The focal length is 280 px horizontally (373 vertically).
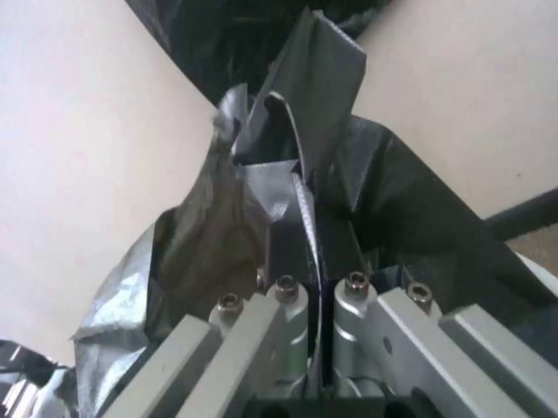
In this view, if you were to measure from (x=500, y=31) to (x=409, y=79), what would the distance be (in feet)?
0.352

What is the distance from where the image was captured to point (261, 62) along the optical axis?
1.152ft

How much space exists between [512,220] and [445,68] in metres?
0.261

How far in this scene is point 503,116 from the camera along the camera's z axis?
1.337ft

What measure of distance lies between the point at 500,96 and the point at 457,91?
59mm

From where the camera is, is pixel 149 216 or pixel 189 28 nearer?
pixel 189 28

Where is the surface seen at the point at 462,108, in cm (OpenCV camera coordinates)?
(26.8, -11.1, 40.8)

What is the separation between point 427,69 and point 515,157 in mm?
198

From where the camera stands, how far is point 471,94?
15.57 inches

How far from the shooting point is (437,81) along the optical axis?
1.284ft

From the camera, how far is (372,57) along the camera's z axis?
384 millimetres

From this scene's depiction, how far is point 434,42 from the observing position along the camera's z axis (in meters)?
0.362

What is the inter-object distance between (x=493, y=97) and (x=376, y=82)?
164 mm

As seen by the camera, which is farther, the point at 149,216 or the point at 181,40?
the point at 149,216

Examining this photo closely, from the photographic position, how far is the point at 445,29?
353 mm

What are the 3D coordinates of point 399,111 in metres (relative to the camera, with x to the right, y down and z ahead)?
(0.180, -0.112, 0.425)

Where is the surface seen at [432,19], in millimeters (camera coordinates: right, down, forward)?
(191, -178, 348)

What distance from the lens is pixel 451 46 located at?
0.363 meters

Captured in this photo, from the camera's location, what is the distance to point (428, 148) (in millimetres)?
455

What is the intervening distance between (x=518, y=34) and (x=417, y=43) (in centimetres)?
11.7
